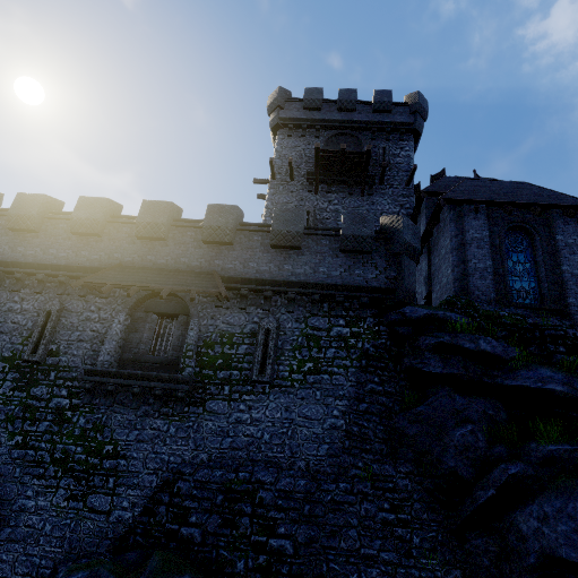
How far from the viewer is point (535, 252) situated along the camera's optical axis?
15565 mm

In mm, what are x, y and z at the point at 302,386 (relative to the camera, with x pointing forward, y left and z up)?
(13568, -531, -3733)

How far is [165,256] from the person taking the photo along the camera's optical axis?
16.2 metres

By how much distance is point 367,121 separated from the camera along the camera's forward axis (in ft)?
87.3

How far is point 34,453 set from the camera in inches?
524

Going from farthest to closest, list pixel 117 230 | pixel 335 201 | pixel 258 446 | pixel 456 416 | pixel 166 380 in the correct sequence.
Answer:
pixel 335 201 > pixel 117 230 > pixel 166 380 > pixel 258 446 > pixel 456 416

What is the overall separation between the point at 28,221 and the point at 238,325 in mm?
10760

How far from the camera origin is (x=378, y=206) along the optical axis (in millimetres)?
23870

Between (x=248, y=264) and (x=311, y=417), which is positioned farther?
(x=248, y=264)

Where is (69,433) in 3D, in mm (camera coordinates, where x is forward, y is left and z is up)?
(13500, 8141, -5412)

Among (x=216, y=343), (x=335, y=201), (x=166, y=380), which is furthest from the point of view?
(x=335, y=201)

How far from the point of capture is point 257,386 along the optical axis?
1372 centimetres

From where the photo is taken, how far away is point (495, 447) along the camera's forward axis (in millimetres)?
10760

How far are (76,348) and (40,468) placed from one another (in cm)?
450

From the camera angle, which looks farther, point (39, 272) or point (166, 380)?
point (39, 272)

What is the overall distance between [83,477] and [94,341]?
517 centimetres

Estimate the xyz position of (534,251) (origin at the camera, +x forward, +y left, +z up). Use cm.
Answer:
(1559, -1082, 163)

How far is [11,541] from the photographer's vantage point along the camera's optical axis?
12.1m

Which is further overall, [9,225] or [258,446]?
[9,225]

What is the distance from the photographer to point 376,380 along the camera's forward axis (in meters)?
13.3

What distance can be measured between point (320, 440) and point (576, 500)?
7411mm

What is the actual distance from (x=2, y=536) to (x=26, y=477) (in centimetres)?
184

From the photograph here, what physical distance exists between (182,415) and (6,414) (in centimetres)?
682
